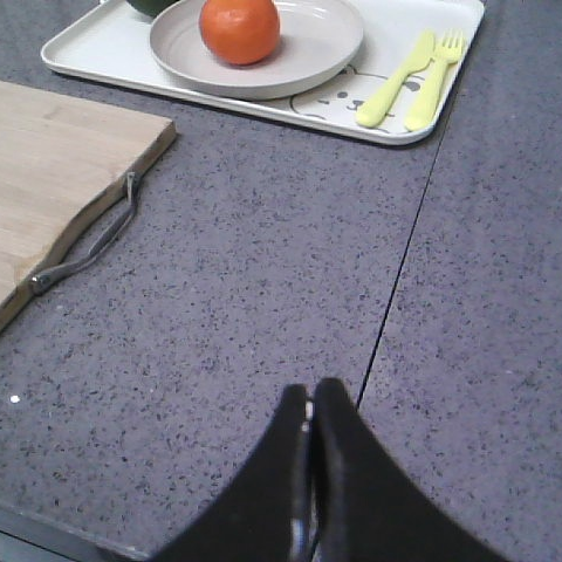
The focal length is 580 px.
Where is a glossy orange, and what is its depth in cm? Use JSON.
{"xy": [239, 28], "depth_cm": 49.6}
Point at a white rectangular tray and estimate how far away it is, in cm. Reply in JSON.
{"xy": [103, 48], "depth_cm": 56.9}
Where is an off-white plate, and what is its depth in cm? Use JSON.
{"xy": [319, 35], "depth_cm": 57.8}
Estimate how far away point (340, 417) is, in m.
0.096
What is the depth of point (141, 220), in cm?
40.7
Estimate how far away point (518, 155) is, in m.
0.449
